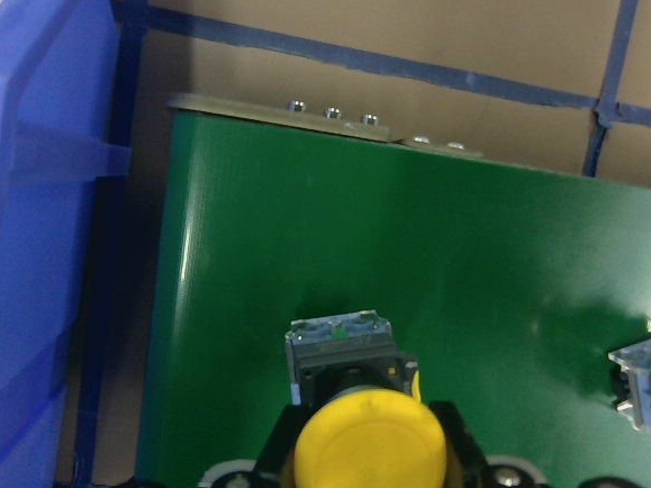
**Work out which of the yellow button at x=369, y=449 and the belt at x=434, y=269 is closer to the camera.
[A] the yellow button [B] the belt**
A

**Can you tell me which is farther away, the spot at x=455, y=114 or the spot at x=214, y=153?
[A] the spot at x=214, y=153 [B] the spot at x=455, y=114**
B

**Checking: how far is the yellow button at x=369, y=449 from the belt at x=434, y=269?
[A] 458 mm [B] 212 mm [C] 45 mm [D] 98 mm**
D

**Determine the distance from the spot at x=606, y=236 to the spot at x=156, y=57.
[A] 214 mm [B] 112 mm**
A

**Am I right that the spot at x=279, y=333 is closer to the camera than the spot at x=361, y=26, or not?
[A] Yes [B] No**
A

**Give the 3D distance separating the spot at x=214, y=153 and the spot at x=455, y=114.
[A] 209 mm [B] 142 mm [C] 96 mm**
B

**I'm trying to tell which is farther from the camera, the spot at x=156, y=57 or the spot at x=509, y=254.
[A] the spot at x=509, y=254 [B] the spot at x=156, y=57**
B

